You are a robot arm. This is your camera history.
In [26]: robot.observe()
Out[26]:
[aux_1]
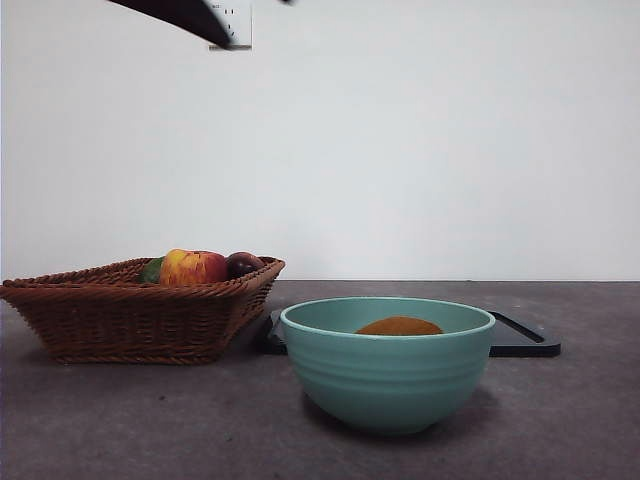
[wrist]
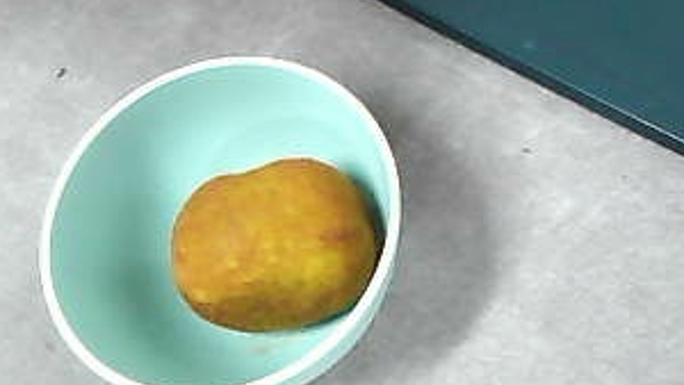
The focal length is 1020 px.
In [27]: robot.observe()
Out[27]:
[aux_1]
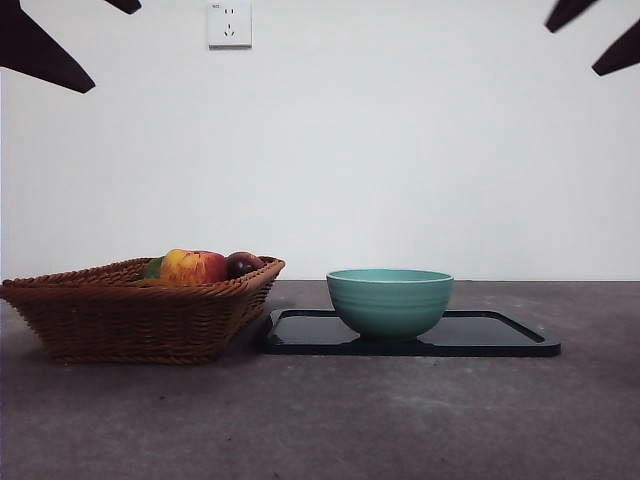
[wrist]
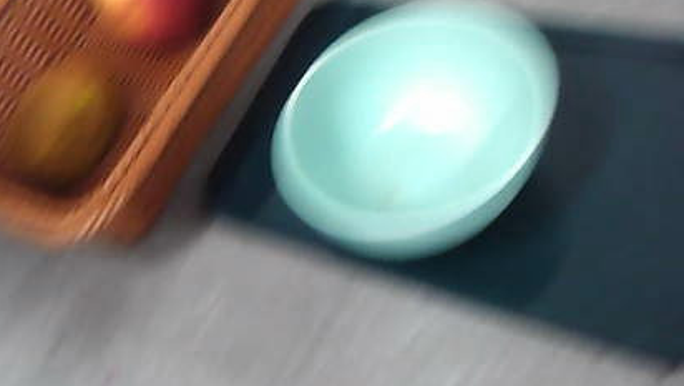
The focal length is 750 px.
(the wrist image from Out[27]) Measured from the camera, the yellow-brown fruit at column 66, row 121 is 431 mm away.
